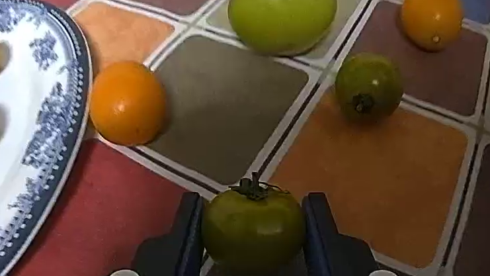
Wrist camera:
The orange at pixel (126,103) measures 31mm across.
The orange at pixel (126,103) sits 149mm from the camera.
